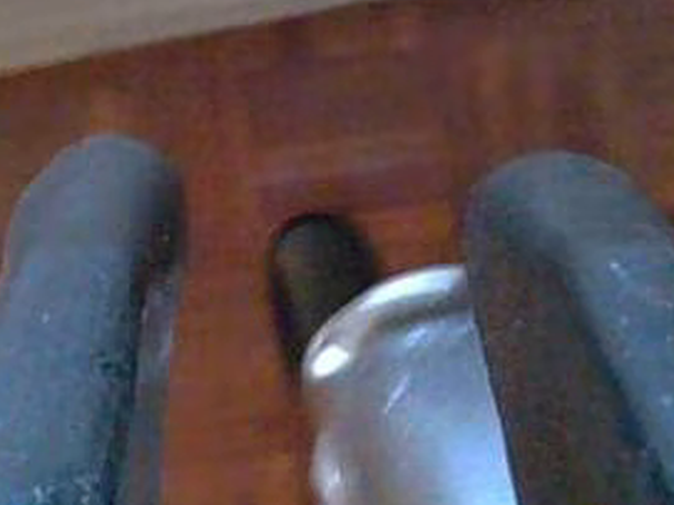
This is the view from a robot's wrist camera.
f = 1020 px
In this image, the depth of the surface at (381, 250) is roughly 25.9 in.
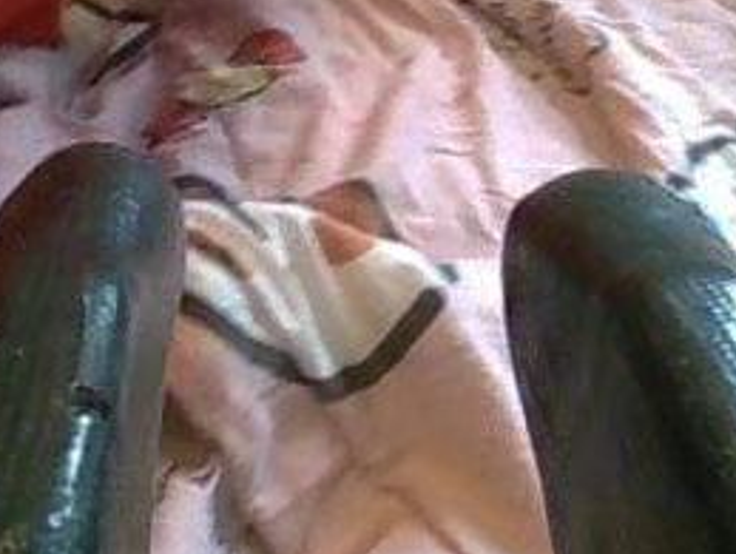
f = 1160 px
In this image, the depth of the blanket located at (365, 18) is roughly 29.6 in.
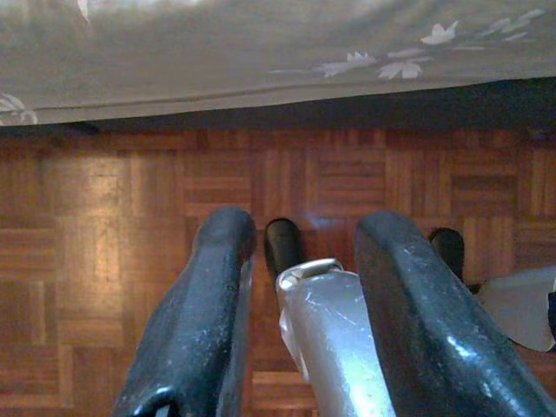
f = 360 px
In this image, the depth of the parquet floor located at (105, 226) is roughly 26.4 in.
